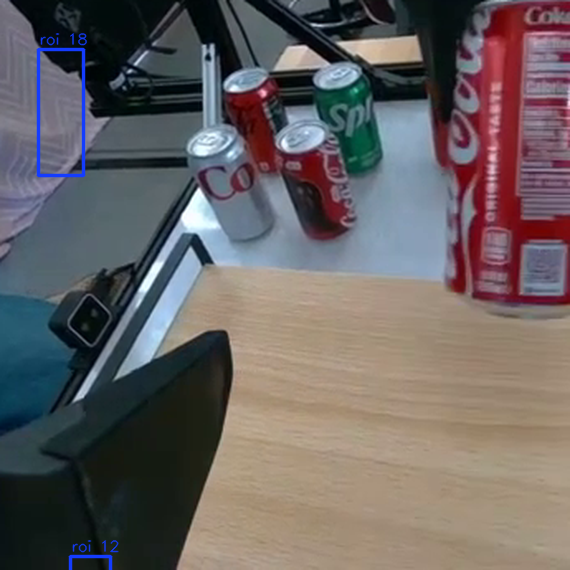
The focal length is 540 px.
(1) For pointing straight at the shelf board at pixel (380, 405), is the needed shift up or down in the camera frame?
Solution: down
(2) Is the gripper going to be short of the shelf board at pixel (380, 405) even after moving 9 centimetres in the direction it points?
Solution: yes
